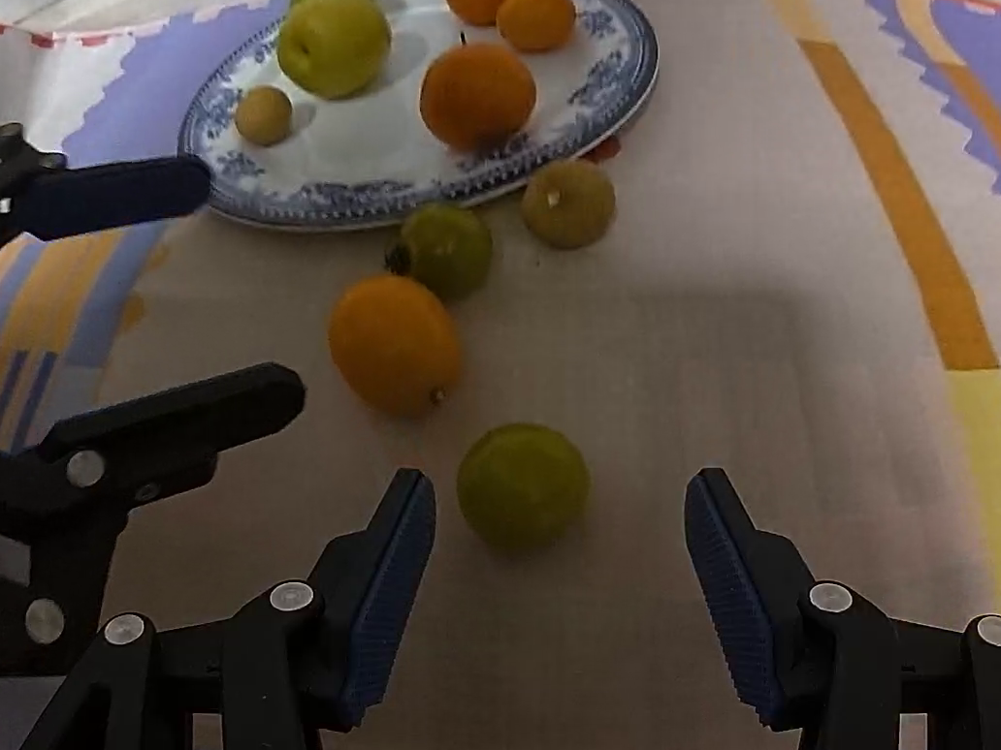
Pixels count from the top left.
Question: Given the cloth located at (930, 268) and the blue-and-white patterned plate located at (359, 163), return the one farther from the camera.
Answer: The blue-and-white patterned plate is the more distant one.

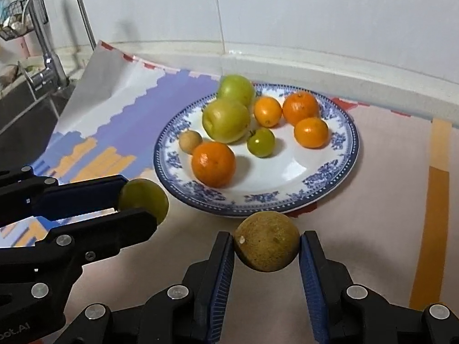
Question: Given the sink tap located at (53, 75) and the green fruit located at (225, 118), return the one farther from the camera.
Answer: The sink tap is the more distant one.

